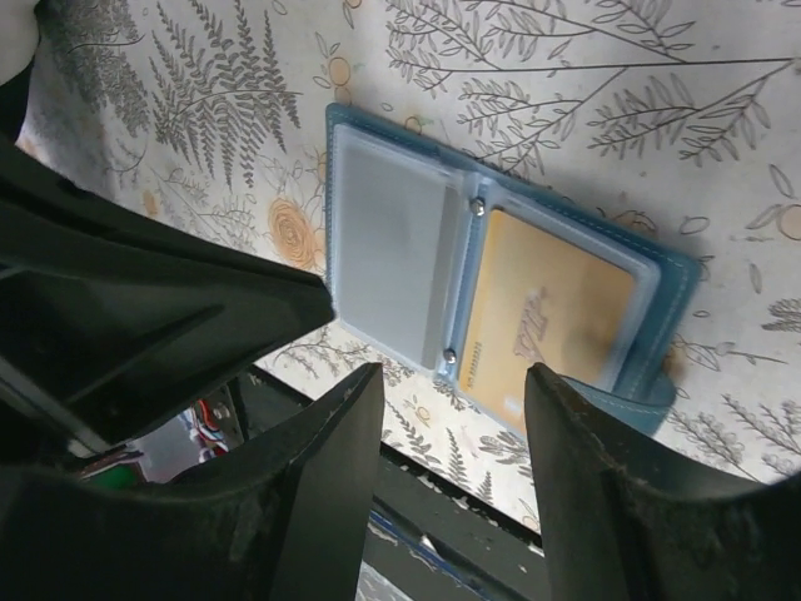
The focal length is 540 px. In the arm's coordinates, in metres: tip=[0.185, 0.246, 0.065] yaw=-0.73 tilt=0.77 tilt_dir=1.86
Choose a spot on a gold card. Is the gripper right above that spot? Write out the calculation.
Gold card: at (551, 294)
Going straight down, the gripper lands at: (549, 304)
Gap right in the picture ≈ 0.000 m
Gap up in the picture ≈ 0.004 m
Picture right, in the arm's axes = (cos(yaw), sin(yaw)) = (cos(-0.73), sin(-0.73)) = (0.745, -0.667)
Picture up, in the arm's axes = (-sin(yaw), cos(yaw)) = (0.667, 0.745)
Move = gap right × picture right + gap up × picture up = 0.000 × (0.745, -0.667) + 0.004 × (0.667, 0.745) = (0.003, 0.003) m
Target = tip + move = (0.185, 0.246) + (0.003, 0.003) = (0.188, 0.249) m
Distance to move = √(0.003² + 0.003²) = 0.004 m
Lined up (within 0.02 m)? 0.004 < 0.02, so yes
